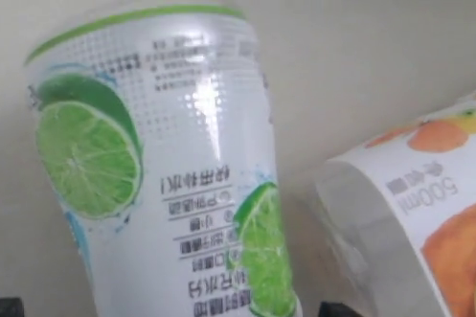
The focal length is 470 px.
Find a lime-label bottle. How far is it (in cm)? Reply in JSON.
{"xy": [173, 240], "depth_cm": 11.1}
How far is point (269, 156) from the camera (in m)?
0.125
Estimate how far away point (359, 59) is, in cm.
17.4
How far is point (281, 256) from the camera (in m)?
0.125
